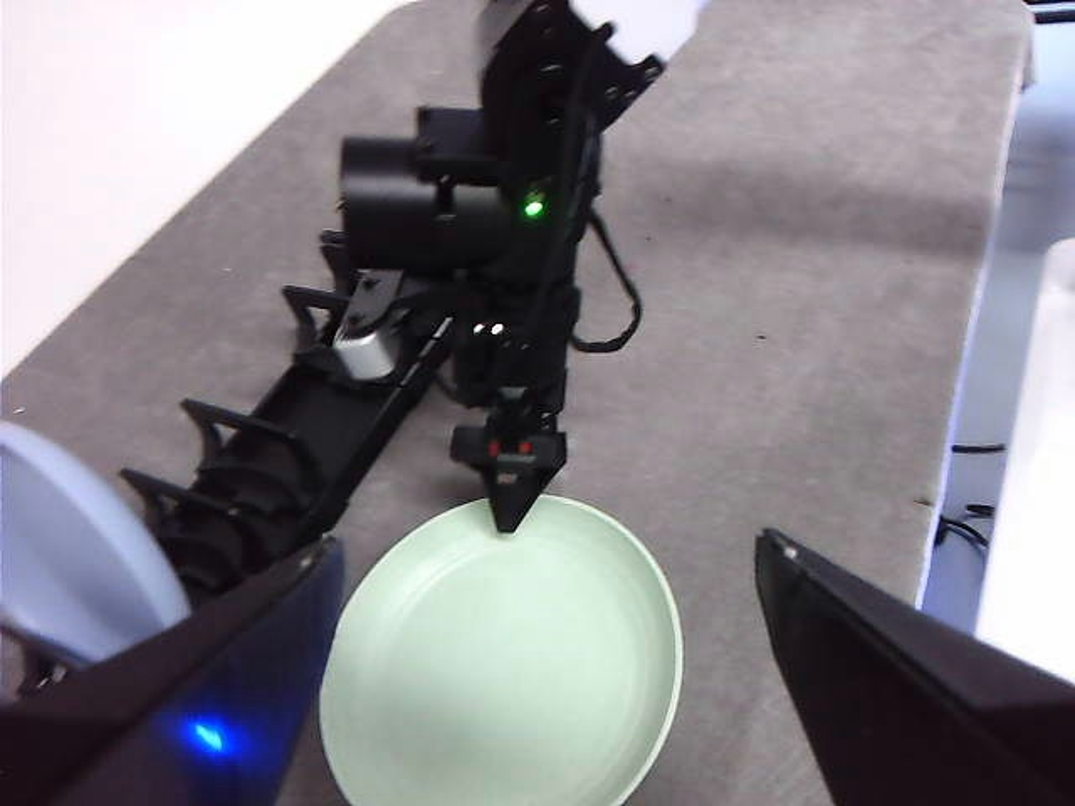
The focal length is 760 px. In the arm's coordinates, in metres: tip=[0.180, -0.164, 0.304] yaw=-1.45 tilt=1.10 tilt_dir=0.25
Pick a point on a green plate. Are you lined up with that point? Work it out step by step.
Green plate: pixel (501, 674)
Spot straight below the gripper: below the picture
Error right in the picture ≈ -0.103 m
Error up in the picture ≈ 0.103 m
Picture right, in the arm's axes = (cos(yaw), sin(yaw)) = (cos(-1.45), sin(-1.45)) = (0.121, -0.993)
Picture up, in the arm's axes = (-sin(yaw), cos(yaw)) = (0.993, 0.121)
Move = error right · picture right + error up · picture up = -0.103 · (0.121, -0.993) + 0.103 · (0.993, 0.121) = (0.090, 0.115) m
Target = tip + move = (0.180, -0.164) + (0.090, 0.115) = (0.270, -0.049) m
Length of the move = √(0.090² + 0.115²) = 0.146 m
Lined up (within 0.02 m)? 0.146 ≥ 0.02, so no
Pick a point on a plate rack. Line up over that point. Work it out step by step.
Plate rack: pixel (294, 444)
Spot straight below the gripper: below the picture
Error right in the picture ≈ -0.224 m
Error up in the picture ≈ 0.237 m
Picture right, in the arm's axes = (cos(yaw), sin(yaw)) = (cos(-1.45), sin(-1.45)) = (0.121, -0.993)
Picture up, in the arm's axes = (-sin(yaw), cos(yaw)) = (0.993, 0.121)
Move = error right · picture right + error up · picture up = -0.224 · (0.121, -0.993) + 0.237 · (0.993, 0.121) = (0.208, 0.251) m
Target = tip + move = (0.180, -0.164) + (0.208, 0.251) = (0.388, 0.087) m
Length of the move = √(0.208² + 0.251²) = 0.326 m
Lined up before the move (within 0.02 m)? 0.326 ≥ 0.02, so no
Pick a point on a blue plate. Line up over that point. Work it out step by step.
Blue plate: pixel (76, 544)
Spot straight below the gripper: below the picture
Error right in the picture ≈ -0.327 m
Error up in the picture ≈ 0.162 m
Picture right, in the arm's axes = (cos(yaw), sin(yaw)) = (cos(-1.45), sin(-1.45)) = (0.121, -0.993)
Picture up, in the arm's axes = (-sin(yaw), cos(yaw)) = (0.993, 0.121)
Move = error right · picture right + error up · picture up = -0.327 · (0.121, -0.993) + 0.162 · (0.993, 0.121) = (0.121, 0.344) m
Target = tip + move = (0.180, -0.164) + (0.121, 0.344) = (0.301, 0.180) m
Length of the move = √(0.121² + 0.344²) = 0.365 m
Lined up before the move (within 0.02 m)? 0.365 ≥ 0.02, so no
